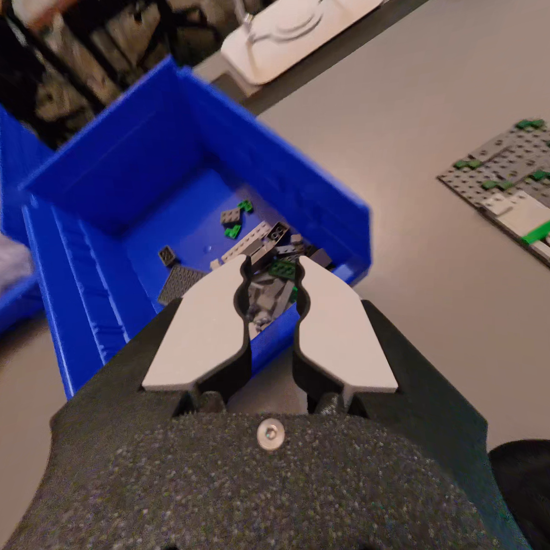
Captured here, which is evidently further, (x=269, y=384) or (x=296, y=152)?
(x=269, y=384)

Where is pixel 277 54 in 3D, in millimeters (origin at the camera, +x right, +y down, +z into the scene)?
(4, -337, 353)

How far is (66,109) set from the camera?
1.881m

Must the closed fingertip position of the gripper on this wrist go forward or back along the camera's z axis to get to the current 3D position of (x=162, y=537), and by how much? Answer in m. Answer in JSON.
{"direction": "back", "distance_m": 0.107}

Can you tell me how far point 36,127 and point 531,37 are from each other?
239.1 centimetres

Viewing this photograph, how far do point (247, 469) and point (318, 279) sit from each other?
75 mm

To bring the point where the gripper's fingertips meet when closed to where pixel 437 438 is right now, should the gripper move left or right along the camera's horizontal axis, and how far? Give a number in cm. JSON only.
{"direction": "right", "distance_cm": 3.8}

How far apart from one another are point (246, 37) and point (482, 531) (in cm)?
57.0

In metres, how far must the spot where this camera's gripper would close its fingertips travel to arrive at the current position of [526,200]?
0.226

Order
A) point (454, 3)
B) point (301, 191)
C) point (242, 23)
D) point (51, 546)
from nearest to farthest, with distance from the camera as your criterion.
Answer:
point (51, 546) < point (301, 191) < point (454, 3) < point (242, 23)

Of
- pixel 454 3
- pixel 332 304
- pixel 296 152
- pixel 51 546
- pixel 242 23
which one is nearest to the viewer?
pixel 51 546

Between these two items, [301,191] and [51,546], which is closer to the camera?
[51,546]

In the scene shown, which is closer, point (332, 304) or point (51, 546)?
point (51, 546)

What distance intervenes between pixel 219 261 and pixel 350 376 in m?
0.224

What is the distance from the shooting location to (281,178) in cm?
19.7

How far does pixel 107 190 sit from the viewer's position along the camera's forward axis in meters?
0.289

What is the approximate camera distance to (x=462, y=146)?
0.759 ft

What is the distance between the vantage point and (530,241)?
185 mm

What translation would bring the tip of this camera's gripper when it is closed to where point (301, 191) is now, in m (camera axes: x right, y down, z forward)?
(0.022, -0.057, 0.039)

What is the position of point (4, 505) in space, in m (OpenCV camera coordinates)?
(-0.290, 0.247, 0.248)

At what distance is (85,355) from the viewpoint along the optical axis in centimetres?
17.0

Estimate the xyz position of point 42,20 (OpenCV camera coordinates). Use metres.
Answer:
(-0.938, -1.026, 0.930)

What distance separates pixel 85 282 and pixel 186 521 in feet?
0.809

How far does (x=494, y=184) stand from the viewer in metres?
0.206

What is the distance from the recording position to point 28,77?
107.6 cm

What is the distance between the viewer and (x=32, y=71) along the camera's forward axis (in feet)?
3.569

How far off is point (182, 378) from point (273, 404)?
0.169m
